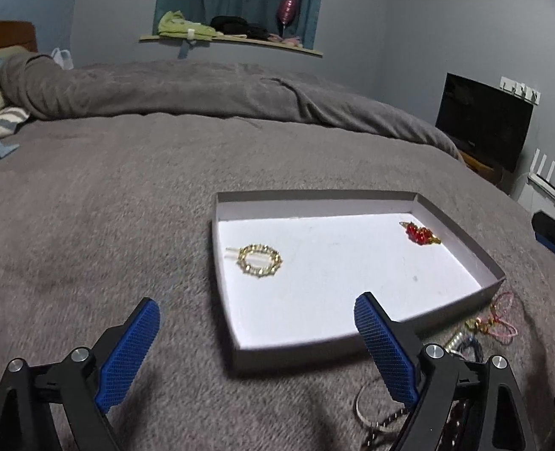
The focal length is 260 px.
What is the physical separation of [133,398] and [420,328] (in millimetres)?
205

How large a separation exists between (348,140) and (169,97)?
1.714ft

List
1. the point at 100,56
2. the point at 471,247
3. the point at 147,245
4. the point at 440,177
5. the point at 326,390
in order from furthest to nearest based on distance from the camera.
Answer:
1. the point at 100,56
2. the point at 440,177
3. the point at 471,247
4. the point at 147,245
5. the point at 326,390

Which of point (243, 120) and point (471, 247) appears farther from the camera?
point (243, 120)

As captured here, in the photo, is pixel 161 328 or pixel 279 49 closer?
pixel 161 328

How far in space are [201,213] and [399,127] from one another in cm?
83.9

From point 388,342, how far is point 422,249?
0.251 meters

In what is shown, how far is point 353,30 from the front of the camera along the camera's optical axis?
1.948 meters

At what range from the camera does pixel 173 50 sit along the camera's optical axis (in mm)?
1678

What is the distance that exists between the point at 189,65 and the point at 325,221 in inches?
42.64

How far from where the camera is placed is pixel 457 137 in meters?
1.390

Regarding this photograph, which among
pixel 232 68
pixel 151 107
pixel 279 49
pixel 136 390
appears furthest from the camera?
pixel 279 49

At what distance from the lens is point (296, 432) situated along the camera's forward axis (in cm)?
11.3

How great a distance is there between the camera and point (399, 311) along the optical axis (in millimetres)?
205

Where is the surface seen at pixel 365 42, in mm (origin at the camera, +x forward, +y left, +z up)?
(2044, -916, 1812)

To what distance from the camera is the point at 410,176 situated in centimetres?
52.9

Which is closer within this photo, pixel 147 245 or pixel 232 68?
pixel 147 245

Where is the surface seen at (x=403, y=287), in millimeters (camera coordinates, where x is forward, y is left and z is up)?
(232, -125, -60)

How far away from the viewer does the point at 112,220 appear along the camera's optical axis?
0.251 meters

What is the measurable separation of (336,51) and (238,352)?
104.35 inches

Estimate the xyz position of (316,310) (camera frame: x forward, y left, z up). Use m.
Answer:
(0.201, -0.032, -0.067)

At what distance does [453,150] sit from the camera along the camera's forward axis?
90.7 cm

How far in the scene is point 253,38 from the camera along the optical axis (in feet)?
6.316
